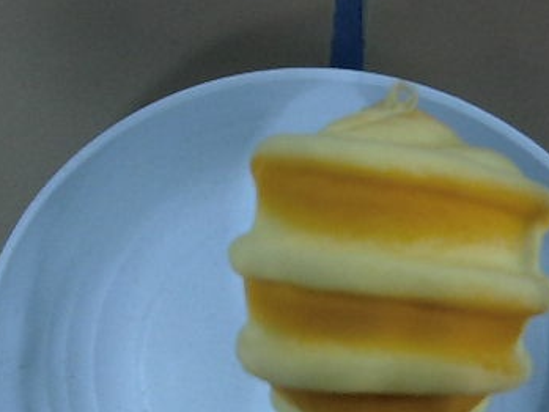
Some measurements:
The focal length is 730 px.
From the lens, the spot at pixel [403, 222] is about 12.4 centimetres away.
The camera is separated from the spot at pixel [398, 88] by 14.7 centimetres.
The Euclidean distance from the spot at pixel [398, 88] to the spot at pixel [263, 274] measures 4.9 centimetres.
